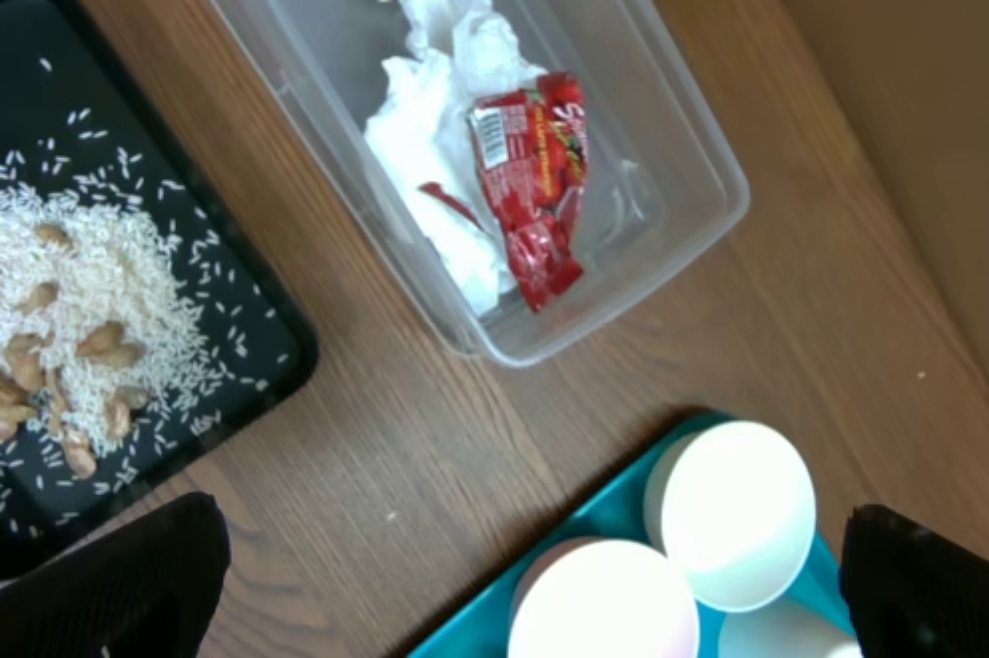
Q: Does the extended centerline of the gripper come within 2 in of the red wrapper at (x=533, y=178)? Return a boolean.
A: True
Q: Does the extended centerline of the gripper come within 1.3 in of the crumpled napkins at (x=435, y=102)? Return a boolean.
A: False
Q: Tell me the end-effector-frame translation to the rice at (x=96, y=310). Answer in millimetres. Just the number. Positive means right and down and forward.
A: -227, 78, 225
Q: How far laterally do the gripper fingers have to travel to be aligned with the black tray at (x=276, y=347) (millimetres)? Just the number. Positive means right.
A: -150
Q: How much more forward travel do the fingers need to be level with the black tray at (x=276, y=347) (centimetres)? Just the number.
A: 25.1
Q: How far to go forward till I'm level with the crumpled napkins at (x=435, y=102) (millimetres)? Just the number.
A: 313
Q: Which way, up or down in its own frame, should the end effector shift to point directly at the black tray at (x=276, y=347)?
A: down
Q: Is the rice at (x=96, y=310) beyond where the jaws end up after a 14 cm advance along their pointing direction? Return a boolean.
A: True
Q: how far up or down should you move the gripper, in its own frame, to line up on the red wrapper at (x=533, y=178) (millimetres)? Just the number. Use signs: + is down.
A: 34
